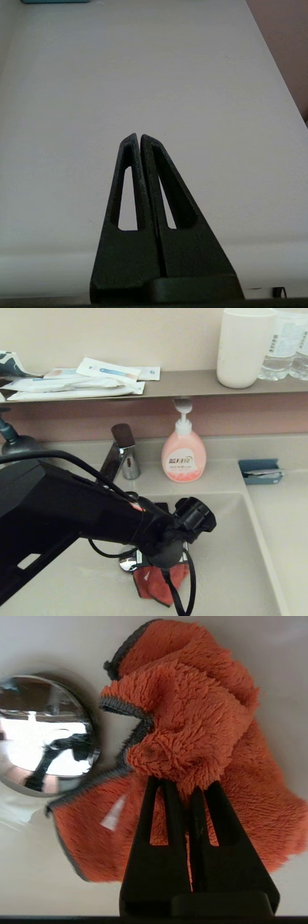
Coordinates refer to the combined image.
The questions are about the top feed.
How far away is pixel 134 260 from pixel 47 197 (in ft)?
0.726

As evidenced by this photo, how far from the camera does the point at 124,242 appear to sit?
77 millimetres

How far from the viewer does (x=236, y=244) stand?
26.3 centimetres

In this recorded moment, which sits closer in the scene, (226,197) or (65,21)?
(226,197)

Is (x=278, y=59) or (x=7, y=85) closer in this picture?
(x=7, y=85)

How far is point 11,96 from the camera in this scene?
1.086ft

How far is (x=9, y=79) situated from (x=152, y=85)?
0.190 metres

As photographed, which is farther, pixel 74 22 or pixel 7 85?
pixel 74 22

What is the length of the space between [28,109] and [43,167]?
0.086m

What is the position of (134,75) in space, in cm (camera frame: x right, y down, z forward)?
(-2.8, -10.5, 36.8)

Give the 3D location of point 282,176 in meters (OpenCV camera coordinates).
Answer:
(0.136, 0.024, 0.309)

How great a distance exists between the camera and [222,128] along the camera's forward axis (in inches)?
13.21

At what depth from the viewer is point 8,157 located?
286 mm

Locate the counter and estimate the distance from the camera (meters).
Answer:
(146, 76), 0.368 meters

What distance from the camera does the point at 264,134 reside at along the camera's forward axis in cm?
33.7

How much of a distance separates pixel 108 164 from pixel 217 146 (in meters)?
0.126

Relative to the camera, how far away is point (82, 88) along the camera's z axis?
1.140ft

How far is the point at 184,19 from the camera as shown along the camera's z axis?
1.446 ft
